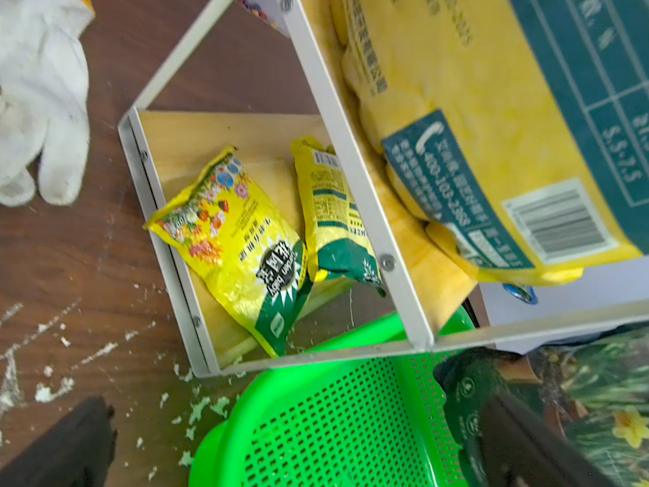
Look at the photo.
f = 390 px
Input: Should the end effector go left or right so it's aligned with the yellow-and-green fertilizer bag at (222, 222)?
Output: Left.
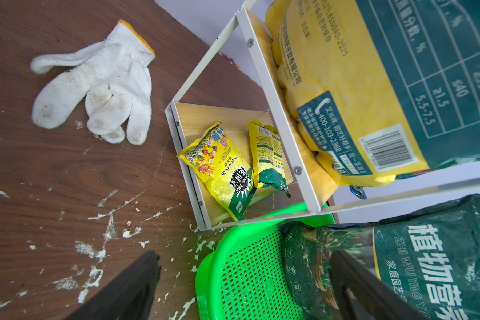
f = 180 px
Input: Should the end effector go left or right so it's aligned with the yellow-and-green fertilizer bag at (213, 157)?
Output: Left.
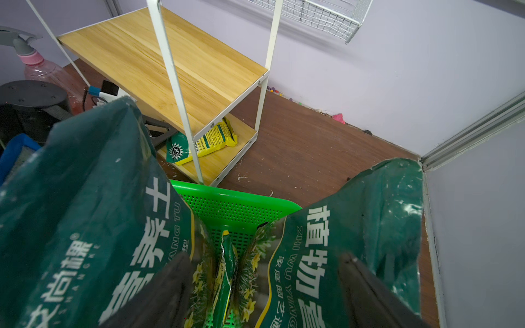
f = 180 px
Input: Should the end effector go left or right so it's aligned with the green fertilizer bag at (97, 221)?
Output: Left.
